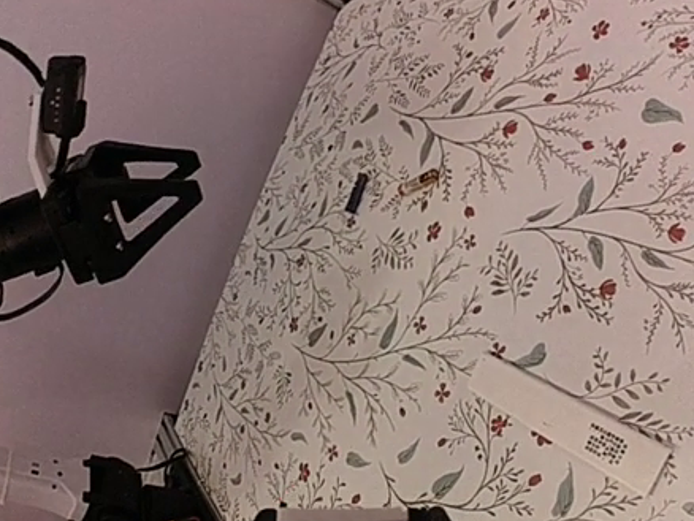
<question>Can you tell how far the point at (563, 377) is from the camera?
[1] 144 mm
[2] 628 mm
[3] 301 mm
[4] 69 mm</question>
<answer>[3] 301 mm</answer>
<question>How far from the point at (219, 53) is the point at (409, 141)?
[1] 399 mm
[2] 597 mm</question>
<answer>[1] 399 mm</answer>
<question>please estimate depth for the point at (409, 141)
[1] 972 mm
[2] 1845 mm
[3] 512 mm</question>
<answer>[3] 512 mm</answer>
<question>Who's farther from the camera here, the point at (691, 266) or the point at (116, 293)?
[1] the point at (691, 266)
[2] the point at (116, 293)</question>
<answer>[2] the point at (116, 293)</answer>
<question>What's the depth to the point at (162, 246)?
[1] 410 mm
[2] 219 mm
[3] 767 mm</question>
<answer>[3] 767 mm</answer>
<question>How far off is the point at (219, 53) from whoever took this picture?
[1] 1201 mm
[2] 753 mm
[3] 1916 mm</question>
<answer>[2] 753 mm</answer>
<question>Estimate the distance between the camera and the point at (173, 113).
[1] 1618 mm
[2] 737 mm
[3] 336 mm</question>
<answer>[2] 737 mm</answer>
